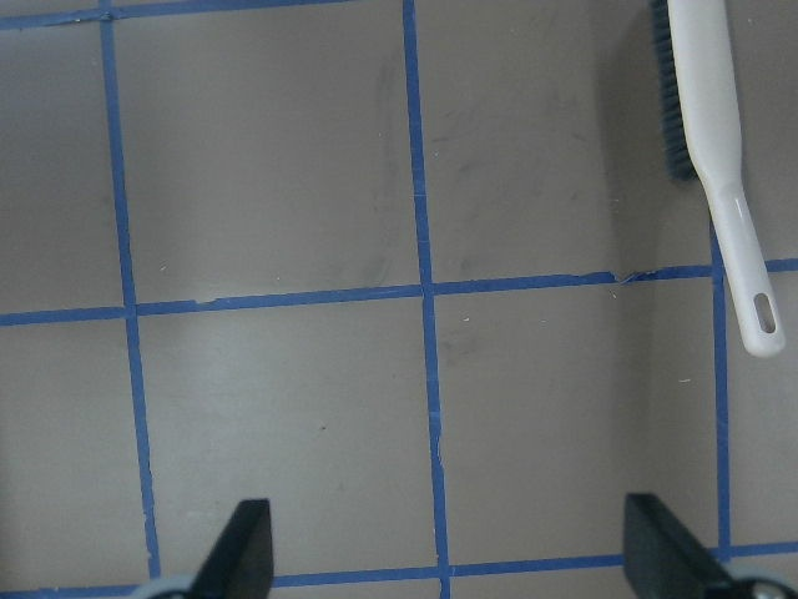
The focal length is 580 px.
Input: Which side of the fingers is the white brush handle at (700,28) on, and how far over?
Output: right by 0.20 m
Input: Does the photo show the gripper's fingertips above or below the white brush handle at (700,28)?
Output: below
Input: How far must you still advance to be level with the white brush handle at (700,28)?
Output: 0.27 m
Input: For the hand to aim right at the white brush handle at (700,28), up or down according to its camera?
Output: up
